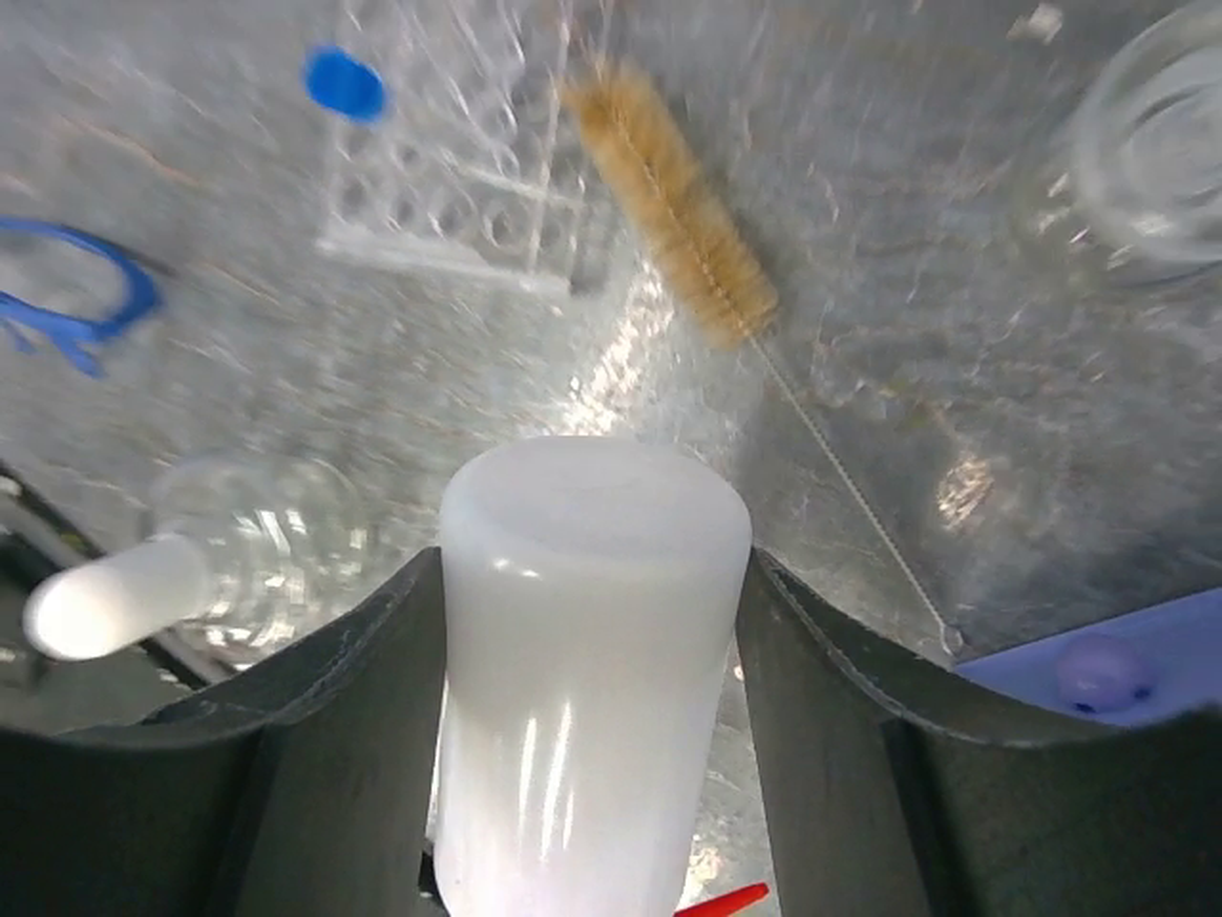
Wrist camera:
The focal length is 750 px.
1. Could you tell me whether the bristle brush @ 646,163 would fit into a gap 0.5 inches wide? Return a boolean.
false
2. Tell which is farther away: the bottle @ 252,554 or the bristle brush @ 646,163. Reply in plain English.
The bottle, it's more distant.
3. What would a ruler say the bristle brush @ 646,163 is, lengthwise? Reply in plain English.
close to 3.5 inches
